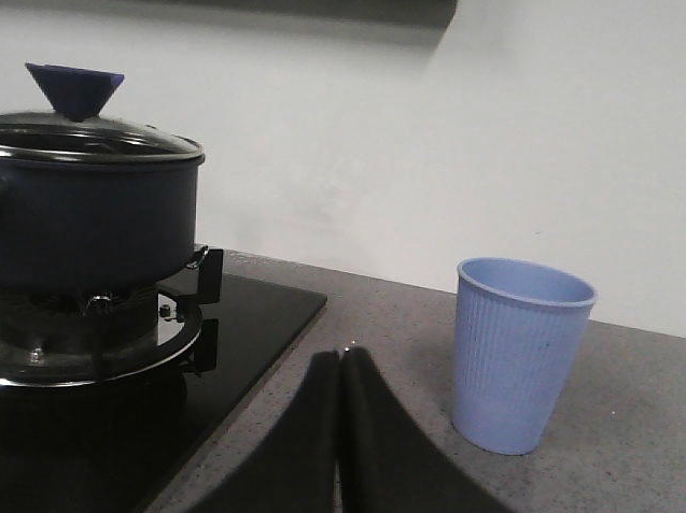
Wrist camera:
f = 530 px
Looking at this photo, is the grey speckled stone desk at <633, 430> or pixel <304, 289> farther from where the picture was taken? Pixel <304, 289>.
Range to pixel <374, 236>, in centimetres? 61.4 centimetres.
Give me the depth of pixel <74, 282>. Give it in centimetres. 32.0 centimetres.
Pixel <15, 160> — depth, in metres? 0.286 metres.
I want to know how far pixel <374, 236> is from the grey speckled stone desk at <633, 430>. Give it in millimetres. 329 millimetres.
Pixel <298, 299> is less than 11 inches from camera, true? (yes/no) No.
